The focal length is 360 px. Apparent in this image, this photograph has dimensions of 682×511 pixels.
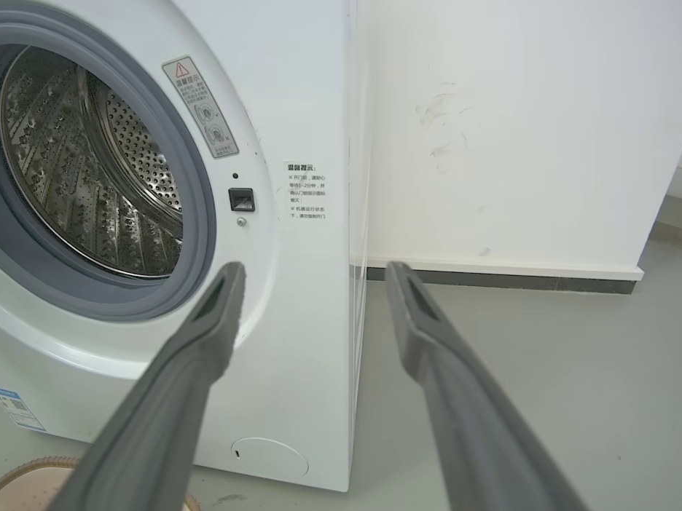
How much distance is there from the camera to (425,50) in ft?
2.385

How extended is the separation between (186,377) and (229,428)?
1.562 ft

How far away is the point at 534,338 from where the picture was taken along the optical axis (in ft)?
2.719

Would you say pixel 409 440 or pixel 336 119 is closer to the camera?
pixel 336 119

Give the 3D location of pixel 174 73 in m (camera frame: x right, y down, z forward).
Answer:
(-0.131, -0.144, 0.268)

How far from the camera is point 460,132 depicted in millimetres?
802

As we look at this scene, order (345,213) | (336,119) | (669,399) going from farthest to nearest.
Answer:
(669,399), (345,213), (336,119)

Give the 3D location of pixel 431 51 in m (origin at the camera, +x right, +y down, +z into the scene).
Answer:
(0.180, -0.410, 0.727)

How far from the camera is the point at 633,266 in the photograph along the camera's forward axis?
0.903 meters

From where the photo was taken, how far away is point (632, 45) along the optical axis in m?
0.678

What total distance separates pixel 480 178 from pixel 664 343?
20.78 inches

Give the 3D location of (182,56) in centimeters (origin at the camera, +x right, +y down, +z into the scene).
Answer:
(-12.1, -15.3, 26.1)

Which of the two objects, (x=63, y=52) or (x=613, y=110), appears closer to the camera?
(x=63, y=52)

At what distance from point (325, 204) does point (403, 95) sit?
1.932 ft

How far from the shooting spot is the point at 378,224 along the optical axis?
0.944m

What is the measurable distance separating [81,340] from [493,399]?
548 millimetres

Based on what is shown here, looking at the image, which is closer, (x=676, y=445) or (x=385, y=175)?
(x=676, y=445)

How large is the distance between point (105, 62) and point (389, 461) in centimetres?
64.9

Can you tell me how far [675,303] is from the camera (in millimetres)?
911

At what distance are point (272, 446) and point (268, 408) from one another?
8.6cm

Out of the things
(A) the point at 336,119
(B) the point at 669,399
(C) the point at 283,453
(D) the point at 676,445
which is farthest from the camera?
(B) the point at 669,399

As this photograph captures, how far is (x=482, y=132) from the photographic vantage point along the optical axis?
795mm

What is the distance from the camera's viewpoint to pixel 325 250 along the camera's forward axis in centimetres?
31.3
